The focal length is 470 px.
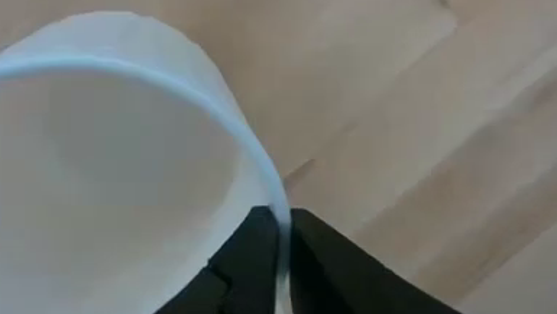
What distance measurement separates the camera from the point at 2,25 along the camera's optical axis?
160 millimetres

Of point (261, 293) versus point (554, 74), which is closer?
point (261, 293)

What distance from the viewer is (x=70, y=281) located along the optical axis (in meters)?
0.134

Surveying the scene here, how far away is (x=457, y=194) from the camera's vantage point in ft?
0.835

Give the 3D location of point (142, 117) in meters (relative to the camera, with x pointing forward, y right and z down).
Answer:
(0.146, -0.044, -0.012)

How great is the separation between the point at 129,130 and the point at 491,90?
174 millimetres

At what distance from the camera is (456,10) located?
0.210m

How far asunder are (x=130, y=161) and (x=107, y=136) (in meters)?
0.012

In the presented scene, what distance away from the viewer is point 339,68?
0.206 m

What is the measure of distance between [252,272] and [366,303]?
0.058 feet

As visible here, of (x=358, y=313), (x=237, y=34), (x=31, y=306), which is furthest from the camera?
(x=237, y=34)

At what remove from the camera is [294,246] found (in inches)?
3.56

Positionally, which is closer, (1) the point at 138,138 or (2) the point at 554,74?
(1) the point at 138,138

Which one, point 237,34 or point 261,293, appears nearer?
point 261,293

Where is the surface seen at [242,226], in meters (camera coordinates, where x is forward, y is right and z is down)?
(0.093, -0.007, 0.014)

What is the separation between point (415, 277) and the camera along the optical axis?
271 mm

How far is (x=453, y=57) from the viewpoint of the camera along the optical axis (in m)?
0.220

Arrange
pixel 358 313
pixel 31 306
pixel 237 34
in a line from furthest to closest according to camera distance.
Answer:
pixel 237 34
pixel 31 306
pixel 358 313

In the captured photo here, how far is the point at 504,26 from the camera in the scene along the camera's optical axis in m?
0.220

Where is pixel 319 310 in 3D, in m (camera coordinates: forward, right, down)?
(0.077, 0.006, 0.025)

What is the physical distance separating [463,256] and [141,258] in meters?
0.195

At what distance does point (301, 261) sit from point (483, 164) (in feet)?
0.637

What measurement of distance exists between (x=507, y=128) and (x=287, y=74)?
0.121 meters
